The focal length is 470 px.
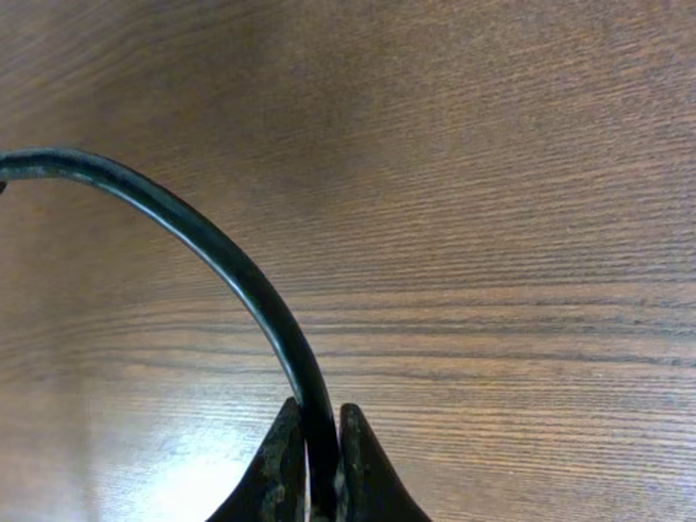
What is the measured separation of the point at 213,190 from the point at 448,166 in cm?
11.7

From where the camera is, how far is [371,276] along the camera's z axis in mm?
203

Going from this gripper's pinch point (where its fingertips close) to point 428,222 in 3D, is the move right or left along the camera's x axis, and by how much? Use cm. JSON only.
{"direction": "right", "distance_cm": 3.6}

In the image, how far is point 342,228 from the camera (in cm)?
20.6

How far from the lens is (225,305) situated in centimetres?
23.8

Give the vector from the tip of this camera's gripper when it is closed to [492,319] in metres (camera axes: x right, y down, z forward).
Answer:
(0.059, -0.012, 0.090)

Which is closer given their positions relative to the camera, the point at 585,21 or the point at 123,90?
the point at 585,21

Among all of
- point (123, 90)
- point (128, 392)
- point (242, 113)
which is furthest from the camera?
point (128, 392)

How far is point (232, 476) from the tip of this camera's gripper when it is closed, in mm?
183

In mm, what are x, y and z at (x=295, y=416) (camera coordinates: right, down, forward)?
(-9, 27, 82)

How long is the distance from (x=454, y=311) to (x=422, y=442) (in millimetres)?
60

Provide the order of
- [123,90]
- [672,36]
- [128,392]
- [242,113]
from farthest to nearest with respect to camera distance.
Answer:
[128,392]
[123,90]
[242,113]
[672,36]

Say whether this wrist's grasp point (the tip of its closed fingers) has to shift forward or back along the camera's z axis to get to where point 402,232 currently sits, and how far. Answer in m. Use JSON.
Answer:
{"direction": "forward", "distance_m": 0.101}

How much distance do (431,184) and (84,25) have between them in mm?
221

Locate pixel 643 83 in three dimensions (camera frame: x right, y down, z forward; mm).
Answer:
(97, -58, 156)

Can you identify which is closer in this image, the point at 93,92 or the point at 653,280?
the point at 653,280

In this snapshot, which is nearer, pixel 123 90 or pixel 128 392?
pixel 123 90

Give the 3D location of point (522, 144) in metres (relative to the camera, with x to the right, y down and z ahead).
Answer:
(0.064, -0.043, 0.173)

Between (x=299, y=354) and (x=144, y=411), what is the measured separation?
22.9 centimetres

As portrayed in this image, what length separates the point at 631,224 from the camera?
0.532 feet

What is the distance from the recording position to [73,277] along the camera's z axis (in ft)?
0.935

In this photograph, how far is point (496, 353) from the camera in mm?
185

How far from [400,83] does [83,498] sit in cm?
32.4

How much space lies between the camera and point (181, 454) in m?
0.262

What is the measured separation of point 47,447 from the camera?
0.316 m

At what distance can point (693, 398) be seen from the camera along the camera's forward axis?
160mm

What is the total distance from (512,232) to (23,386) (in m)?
0.336
